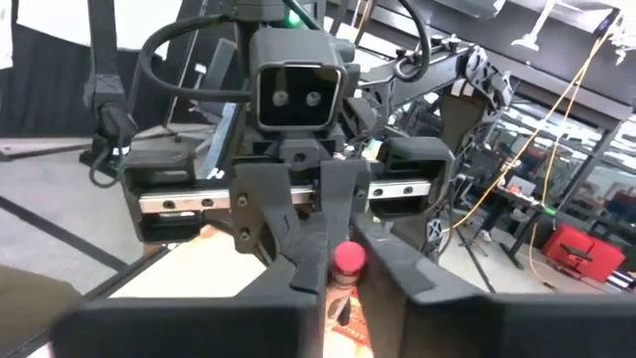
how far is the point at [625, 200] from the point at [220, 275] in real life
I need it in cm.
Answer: Approx. 527.8 cm
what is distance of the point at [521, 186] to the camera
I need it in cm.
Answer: Approx. 386.5 cm
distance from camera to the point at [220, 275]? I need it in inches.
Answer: Approx. 19.1 in
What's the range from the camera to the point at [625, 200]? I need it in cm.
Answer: Approx. 395.5 cm
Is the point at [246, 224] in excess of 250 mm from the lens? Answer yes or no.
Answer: No
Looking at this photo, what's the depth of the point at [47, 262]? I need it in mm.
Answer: Approx. 1408 mm
